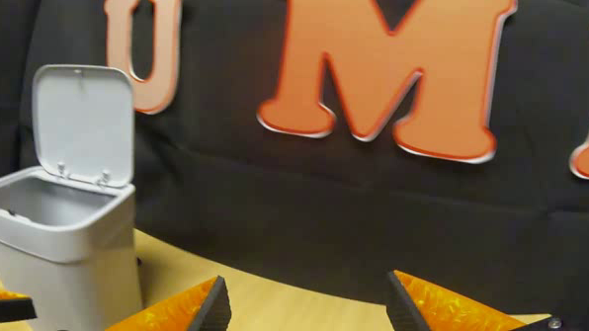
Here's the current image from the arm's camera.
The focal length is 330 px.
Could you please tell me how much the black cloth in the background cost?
Sorry, the photo can't show that.

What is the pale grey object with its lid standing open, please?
A small lidded bin.

closer to camera: the spot at pixel x=564, y=181 or the spot at pixel x=109, y=314? Tell me briefly.
The spot at pixel x=109, y=314, it seems.

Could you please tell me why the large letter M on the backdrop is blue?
The letter M is actually orange, not blue.

Which one is more distant from the lens: the bin at pixel x=63, y=253 or the spot at pixel x=433, y=303? Tell me briefly.
The bin at pixel x=63, y=253 is the farther one.

What distance separates the spot at pixel x=109, y=53 from the camera in inches? Round it. Tell me briefly.
Roughly 23 in from the viewpoint.

Need depth of the spot at pixel x=135, y=157 from the camera. Give it in inches. Round it. Tell me briefly.
Roughly 26 in.

